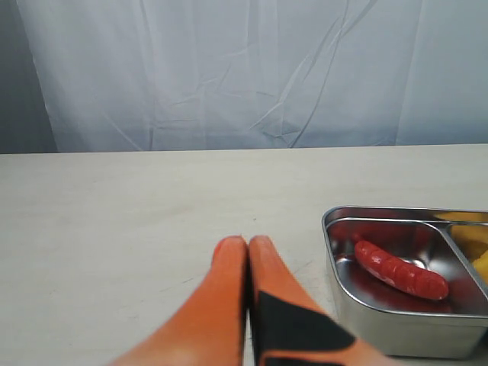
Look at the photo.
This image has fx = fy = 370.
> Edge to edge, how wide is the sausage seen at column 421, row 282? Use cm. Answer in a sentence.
The sausage seen at column 421, row 282 has a width of 2.9 cm.
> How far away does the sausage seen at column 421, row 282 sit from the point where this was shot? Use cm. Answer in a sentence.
The depth of the sausage seen at column 421, row 282 is 37.2 cm.
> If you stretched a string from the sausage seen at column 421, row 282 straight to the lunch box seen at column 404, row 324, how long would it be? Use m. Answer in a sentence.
In the real scene, the sausage seen at column 421, row 282 and the lunch box seen at column 404, row 324 are separated by 0.089 m, point to point.
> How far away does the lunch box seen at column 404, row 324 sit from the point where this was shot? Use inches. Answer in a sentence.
The lunch box seen at column 404, row 324 appears at a camera distance of 11.7 in.
